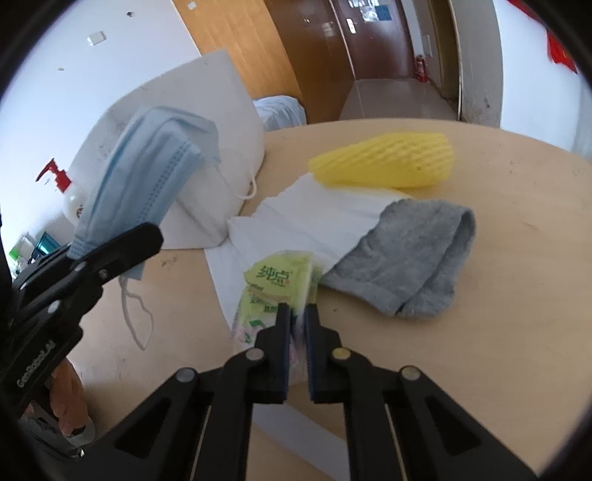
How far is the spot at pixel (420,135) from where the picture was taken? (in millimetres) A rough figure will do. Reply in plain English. Estimated at 137 millimetres.
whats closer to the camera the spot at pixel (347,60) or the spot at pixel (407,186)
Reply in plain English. The spot at pixel (407,186) is in front.
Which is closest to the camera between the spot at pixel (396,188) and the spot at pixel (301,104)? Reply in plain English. The spot at pixel (396,188) is nearer the lens.
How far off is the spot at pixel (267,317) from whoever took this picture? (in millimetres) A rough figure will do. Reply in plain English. 132 millimetres, roughly.
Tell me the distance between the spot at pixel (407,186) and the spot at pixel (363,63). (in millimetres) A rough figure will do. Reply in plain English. My estimate is 3733 millimetres.
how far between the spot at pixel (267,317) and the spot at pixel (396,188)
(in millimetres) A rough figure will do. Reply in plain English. 139 millimetres
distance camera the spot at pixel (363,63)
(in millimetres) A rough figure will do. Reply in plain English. Somewhere near 2444 millimetres.
